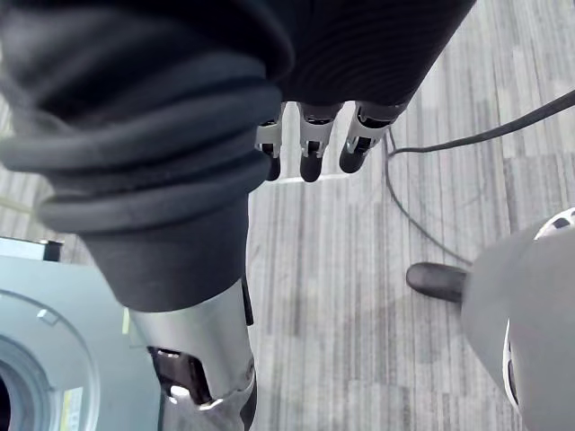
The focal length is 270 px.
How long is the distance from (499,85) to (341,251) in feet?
1.682

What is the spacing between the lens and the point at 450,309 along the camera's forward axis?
1.740 ft

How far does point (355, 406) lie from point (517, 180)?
0.560 meters

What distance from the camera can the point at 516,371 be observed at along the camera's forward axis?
19.1 cm

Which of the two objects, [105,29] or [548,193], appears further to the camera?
[548,193]

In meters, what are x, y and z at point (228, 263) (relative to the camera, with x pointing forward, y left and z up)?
(0.069, 0.013, -0.010)

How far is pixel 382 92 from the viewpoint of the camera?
0.085 meters

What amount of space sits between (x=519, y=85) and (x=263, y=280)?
0.731 metres

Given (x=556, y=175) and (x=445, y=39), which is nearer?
(x=445, y=39)

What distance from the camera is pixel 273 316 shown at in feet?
2.161

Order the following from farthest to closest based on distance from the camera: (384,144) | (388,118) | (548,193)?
(384,144)
(548,193)
(388,118)

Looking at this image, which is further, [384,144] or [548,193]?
[384,144]

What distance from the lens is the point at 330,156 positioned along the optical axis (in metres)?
0.705

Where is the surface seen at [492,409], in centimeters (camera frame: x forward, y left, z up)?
(47.5, -38.0, -33.0)

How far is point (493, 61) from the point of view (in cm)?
62.2

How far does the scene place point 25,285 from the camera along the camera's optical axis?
1.458ft

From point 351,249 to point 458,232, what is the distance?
217 millimetres

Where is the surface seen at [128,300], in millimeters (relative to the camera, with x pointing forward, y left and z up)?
(66, 37, -18)

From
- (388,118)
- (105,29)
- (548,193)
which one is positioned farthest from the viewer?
(548,193)

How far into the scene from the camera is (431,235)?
0.574 metres

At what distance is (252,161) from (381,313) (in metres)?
0.593

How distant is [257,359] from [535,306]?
584 millimetres

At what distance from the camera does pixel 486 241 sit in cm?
53.5
